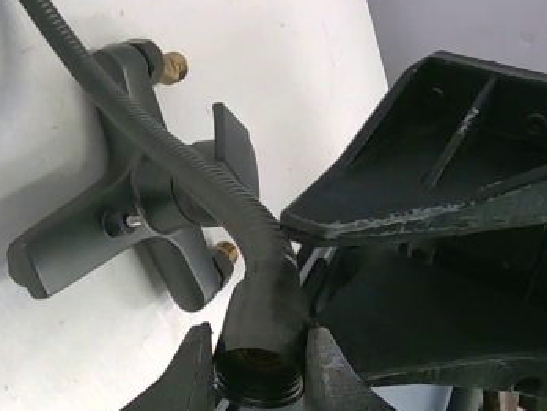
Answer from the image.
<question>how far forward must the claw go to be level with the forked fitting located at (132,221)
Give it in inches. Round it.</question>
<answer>Looks like 6 inches.</answer>
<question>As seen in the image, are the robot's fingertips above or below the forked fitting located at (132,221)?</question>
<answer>The robot's fingertips appear below the forked fitting located at (132,221) in the image.</answer>
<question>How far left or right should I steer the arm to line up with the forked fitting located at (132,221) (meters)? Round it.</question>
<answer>That's 0.07 meters to the left.</answer>
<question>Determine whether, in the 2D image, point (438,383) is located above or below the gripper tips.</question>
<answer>Point (438,383) appears below the gripper tips in the 2D image.</answer>
